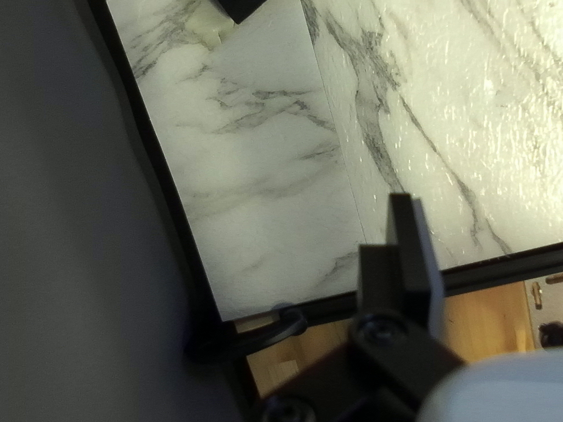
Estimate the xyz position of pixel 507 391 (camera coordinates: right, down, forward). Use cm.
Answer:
(2.9, 2.3, 7.4)

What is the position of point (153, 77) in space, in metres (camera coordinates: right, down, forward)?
(-0.108, -0.113, 0.531)

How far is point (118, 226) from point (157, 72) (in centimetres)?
13.8

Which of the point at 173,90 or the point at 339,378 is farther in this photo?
the point at 173,90

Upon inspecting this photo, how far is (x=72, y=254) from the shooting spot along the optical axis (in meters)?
0.433

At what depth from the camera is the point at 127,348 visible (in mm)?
475

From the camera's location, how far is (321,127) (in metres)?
0.528

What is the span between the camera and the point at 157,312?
1.734ft

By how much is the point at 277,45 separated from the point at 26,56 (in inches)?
7.50

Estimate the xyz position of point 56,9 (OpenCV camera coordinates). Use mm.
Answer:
(-166, -150, 474)

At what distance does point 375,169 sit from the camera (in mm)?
535

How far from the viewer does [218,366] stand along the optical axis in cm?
61.4

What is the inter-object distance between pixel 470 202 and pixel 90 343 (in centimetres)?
33.4

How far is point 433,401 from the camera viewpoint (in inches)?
3.17

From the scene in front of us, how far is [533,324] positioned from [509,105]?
21.7cm

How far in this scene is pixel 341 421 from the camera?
0.097 metres

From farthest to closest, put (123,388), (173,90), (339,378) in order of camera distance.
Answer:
1. (173,90)
2. (123,388)
3. (339,378)

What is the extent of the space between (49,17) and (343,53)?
225 millimetres

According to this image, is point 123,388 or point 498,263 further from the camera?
point 498,263

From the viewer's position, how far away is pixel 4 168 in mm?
386

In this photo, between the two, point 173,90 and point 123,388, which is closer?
point 123,388

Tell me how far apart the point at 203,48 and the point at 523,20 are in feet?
0.871

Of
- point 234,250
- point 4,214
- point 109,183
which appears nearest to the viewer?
point 4,214
